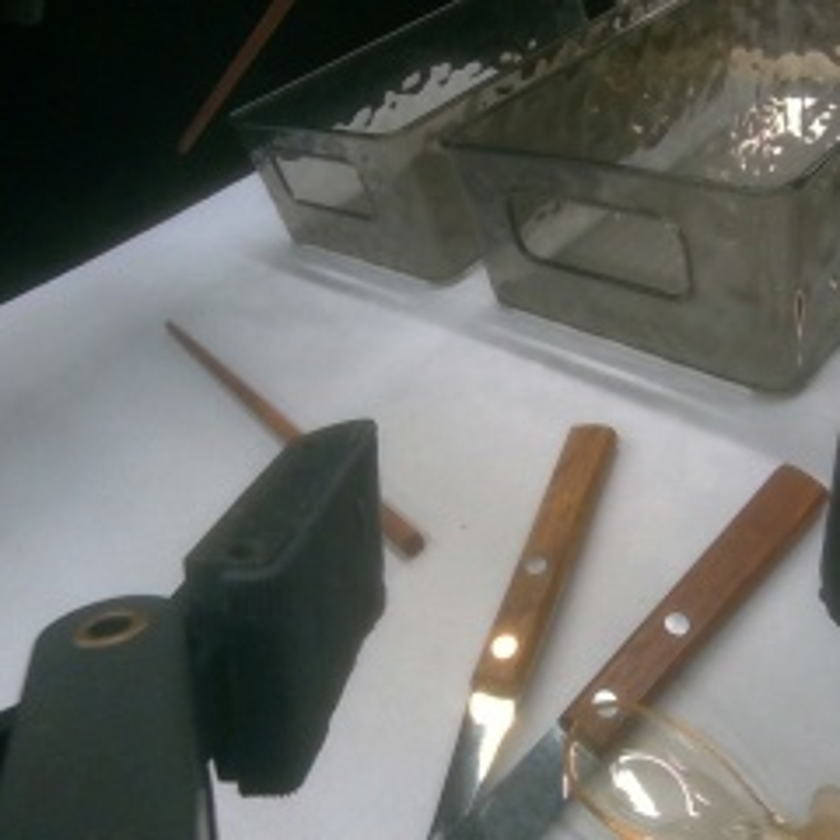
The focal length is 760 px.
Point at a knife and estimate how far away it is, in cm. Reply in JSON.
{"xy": [645, 656], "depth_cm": 18.5}
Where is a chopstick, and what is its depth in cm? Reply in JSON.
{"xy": [274, 421], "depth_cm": 31.3}
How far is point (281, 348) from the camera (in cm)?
36.4
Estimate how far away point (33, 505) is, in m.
0.31
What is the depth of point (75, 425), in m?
0.36
